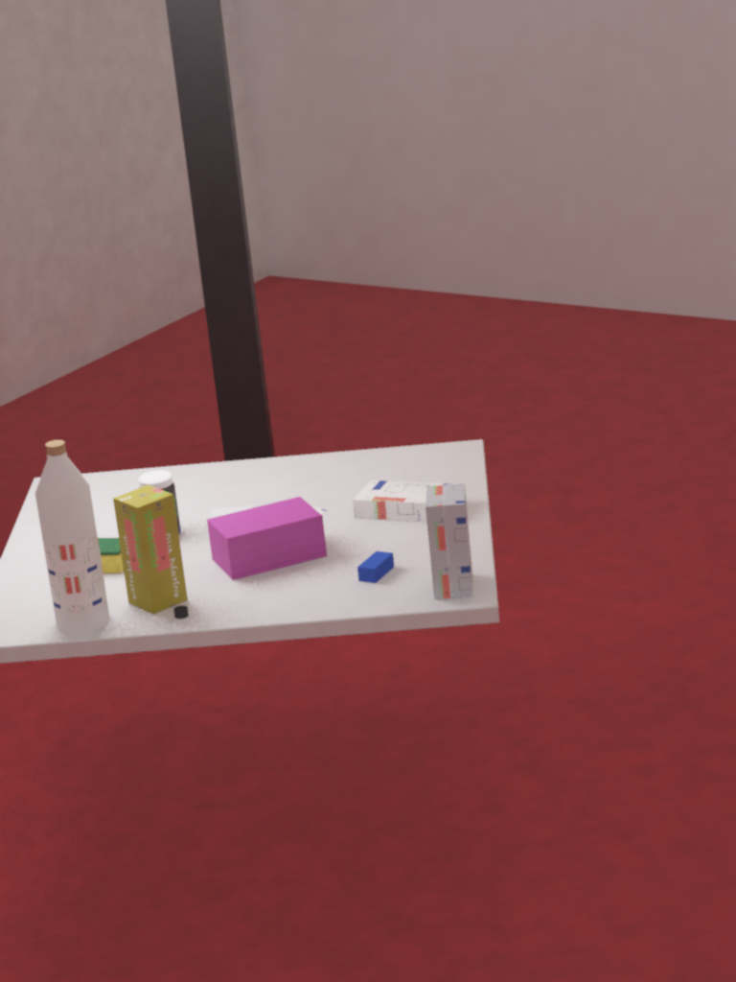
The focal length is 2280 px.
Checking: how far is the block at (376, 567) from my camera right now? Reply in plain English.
The depth at the block at (376, 567) is 374 cm.
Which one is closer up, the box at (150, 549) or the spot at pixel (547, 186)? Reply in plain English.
In the depth comparison of the box at (150, 549) and the spot at pixel (547, 186), the closer one is the box at (150, 549).
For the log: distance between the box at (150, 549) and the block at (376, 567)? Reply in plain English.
The box at (150, 549) and the block at (376, 567) are 37 cm apart.
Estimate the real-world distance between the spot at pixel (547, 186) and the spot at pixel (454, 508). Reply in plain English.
The 3D distance between the spot at pixel (547, 186) and the spot at pixel (454, 508) comes to 356 cm.
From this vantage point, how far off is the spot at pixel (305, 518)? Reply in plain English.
Seen from the camera, the spot at pixel (305, 518) lies at a depth of 383 cm.
